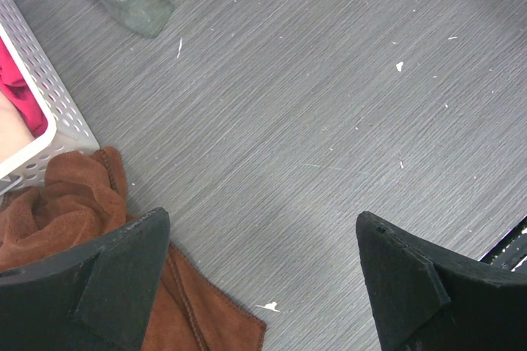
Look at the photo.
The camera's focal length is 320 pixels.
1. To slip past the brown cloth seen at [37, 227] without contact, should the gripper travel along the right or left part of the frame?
Right.
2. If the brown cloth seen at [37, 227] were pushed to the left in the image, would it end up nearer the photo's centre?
No.
